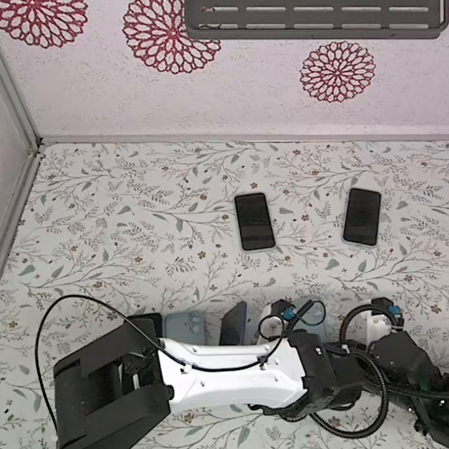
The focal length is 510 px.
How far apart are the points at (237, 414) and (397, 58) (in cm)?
79.9
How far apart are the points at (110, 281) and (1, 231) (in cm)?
31.4
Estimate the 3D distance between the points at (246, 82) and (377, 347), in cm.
68.1
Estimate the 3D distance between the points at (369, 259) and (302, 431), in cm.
35.8
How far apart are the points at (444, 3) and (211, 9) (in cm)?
44.3
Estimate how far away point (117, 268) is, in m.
1.012
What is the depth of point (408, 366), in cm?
66.6
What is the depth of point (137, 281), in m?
0.990
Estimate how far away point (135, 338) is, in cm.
46.7
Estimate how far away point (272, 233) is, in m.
1.061
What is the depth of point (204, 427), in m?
0.826
